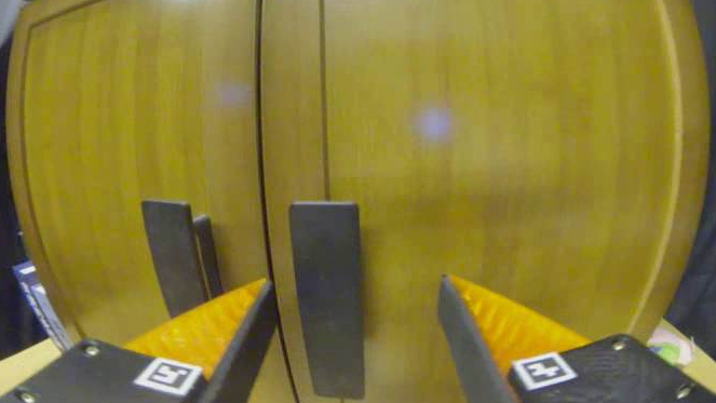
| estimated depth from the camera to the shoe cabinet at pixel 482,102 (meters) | 0.151 |
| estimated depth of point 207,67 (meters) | 0.165 |
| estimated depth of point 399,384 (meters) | 0.211 |
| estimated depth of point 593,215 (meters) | 0.160 |
